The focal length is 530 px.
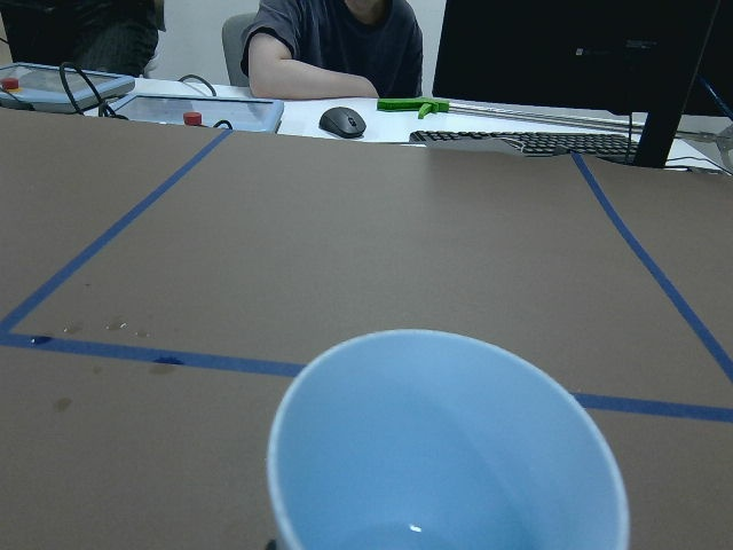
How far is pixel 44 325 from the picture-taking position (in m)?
0.287

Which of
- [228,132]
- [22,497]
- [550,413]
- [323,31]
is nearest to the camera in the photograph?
[550,413]

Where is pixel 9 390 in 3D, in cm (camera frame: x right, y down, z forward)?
(-16.6, 5.5, 24.5)

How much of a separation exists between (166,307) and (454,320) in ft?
0.556

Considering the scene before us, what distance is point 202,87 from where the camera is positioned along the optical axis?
1.139m

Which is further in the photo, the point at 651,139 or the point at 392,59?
the point at 392,59

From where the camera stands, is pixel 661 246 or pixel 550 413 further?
pixel 661 246

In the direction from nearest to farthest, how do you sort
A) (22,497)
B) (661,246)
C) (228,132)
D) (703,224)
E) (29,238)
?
(22,497) → (29,238) → (661,246) → (703,224) → (228,132)

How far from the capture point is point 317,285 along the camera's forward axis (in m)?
0.339

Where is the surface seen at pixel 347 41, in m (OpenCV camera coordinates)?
(-0.046, -0.550, 1.256)

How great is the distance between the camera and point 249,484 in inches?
8.30

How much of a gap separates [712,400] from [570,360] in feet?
0.232

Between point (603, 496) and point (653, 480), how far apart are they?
0.129m

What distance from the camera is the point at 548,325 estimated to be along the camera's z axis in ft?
1.041

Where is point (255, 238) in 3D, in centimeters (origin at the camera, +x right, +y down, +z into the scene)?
(-8.1, -2.5, 38.9)

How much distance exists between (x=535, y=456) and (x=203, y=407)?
15.6 centimetres

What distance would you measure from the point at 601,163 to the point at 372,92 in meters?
0.721

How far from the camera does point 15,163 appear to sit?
0.484 metres

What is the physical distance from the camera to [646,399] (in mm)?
268

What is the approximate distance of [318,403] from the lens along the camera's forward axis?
0.472ft

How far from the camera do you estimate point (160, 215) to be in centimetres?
41.1

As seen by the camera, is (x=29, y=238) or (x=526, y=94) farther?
(x=526, y=94)

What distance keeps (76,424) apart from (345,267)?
0.610 feet
